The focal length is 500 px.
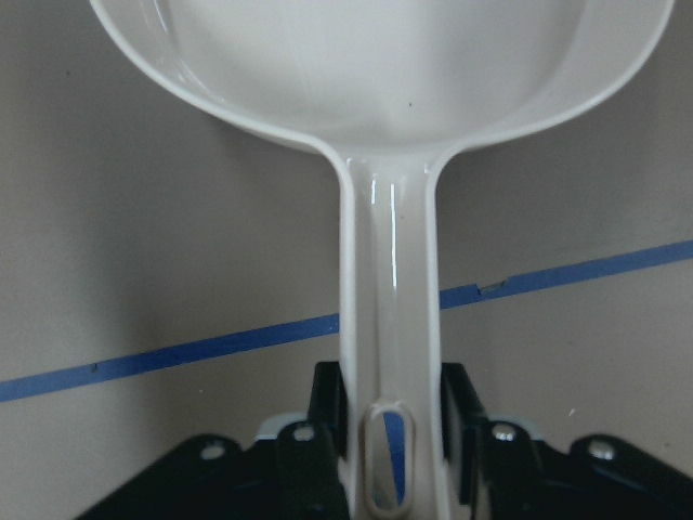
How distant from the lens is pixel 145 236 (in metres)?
0.229

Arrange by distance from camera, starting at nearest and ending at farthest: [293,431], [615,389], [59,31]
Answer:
[293,431], [59,31], [615,389]

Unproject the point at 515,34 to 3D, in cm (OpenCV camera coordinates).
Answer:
(7.3, -9.9, 22.2)

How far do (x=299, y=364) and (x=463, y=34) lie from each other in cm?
17.0

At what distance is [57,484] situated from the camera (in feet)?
0.769

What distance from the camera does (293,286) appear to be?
239 mm

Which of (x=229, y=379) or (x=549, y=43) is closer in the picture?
(x=549, y=43)

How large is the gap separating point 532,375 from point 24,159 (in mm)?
262

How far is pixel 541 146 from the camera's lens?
9.83 inches

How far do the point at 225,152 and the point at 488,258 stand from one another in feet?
0.449

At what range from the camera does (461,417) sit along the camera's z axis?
0.407 feet

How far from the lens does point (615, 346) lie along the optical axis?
26.2 cm

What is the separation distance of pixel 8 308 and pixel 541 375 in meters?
0.258

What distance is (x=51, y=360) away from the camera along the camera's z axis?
229mm

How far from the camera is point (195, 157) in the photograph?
0.228m

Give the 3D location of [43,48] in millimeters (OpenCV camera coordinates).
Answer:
(-134, -92, 217)

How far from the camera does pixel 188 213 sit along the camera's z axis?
23.1 centimetres

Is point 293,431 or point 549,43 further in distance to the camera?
point 549,43

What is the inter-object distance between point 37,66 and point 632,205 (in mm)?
290

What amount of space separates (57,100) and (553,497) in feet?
0.781

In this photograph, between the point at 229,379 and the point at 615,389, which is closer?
the point at 229,379

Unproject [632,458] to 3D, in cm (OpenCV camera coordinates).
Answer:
(5.8, 4.1, 10.2)

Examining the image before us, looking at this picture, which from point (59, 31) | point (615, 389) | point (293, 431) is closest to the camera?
point (293, 431)
